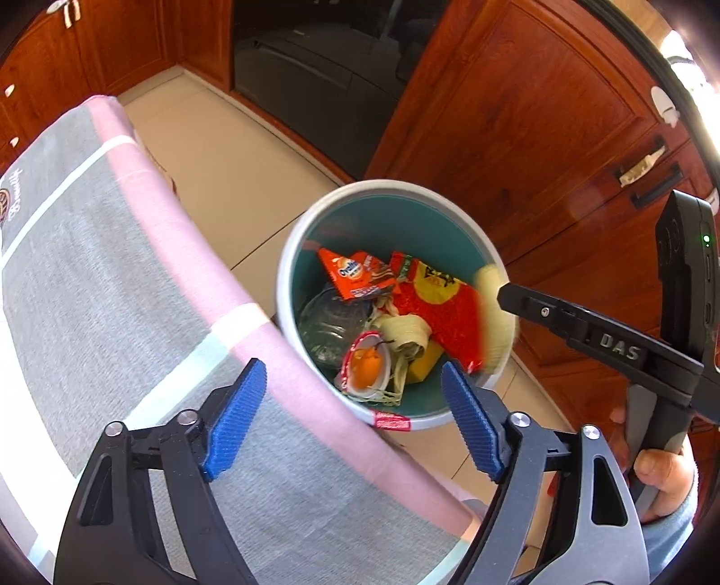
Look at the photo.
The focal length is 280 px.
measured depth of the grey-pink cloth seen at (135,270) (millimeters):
127
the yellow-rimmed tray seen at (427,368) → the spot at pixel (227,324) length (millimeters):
Not found.
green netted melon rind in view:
No.
